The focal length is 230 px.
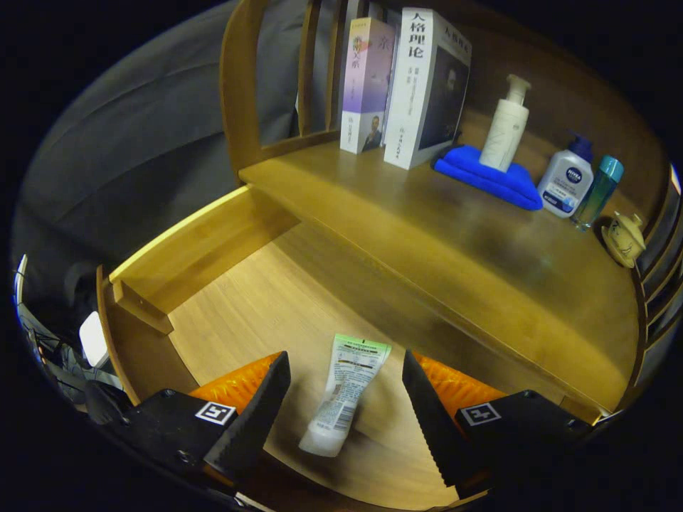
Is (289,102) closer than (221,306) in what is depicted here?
No

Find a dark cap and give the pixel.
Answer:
(580,147)

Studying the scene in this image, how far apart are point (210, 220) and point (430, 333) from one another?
271 mm

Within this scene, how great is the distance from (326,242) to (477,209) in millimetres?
187

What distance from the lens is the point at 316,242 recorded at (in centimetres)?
30.1

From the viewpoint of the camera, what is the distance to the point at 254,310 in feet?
0.780

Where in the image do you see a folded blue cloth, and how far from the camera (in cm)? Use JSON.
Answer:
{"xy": [486, 178], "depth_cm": 21.0}

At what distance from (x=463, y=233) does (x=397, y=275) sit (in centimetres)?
7.5

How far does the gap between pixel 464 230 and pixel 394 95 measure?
0.174 metres

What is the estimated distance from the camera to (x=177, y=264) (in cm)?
21.3

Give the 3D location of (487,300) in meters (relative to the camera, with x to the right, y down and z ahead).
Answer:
(0.091, 0.031, 0.122)

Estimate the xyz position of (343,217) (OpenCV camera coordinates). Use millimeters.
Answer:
(2, -33, 175)

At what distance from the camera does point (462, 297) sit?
12.5 cm

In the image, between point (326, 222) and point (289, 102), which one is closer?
point (326, 222)

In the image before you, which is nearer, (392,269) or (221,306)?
(392,269)

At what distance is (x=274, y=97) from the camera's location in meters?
0.537

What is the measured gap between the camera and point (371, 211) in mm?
181

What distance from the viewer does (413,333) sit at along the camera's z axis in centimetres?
21.9

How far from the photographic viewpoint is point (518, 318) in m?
0.111

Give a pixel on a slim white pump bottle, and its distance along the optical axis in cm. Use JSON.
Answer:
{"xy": [505, 128], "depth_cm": 18.7}

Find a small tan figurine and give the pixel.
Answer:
[625, 238]

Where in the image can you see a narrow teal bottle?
[597,190]

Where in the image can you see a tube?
(344, 403)
